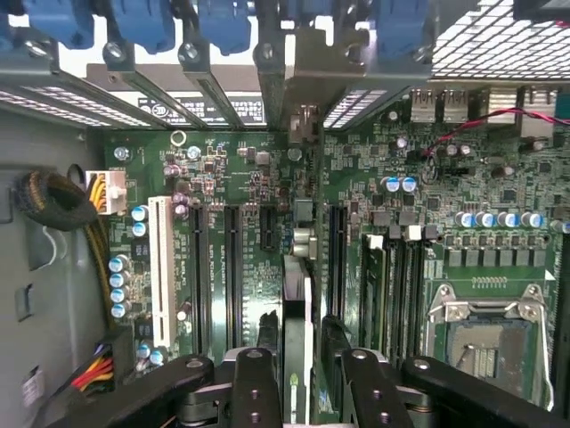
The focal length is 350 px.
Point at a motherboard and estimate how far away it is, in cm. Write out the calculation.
Location: (430, 251)
Edges: (114, 277), (561, 247)
Size in pixels = sqrt((561 - 114)^2 + (277 - 247)^2) = 448 px
Actual size ≈ 27.0 cm
Distance from the camera = focal length * actual size / size in pixels = 350 * 27.0 / 448 = 21.1 cm
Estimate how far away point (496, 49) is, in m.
0.128
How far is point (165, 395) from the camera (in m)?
0.084
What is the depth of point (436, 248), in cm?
21.2
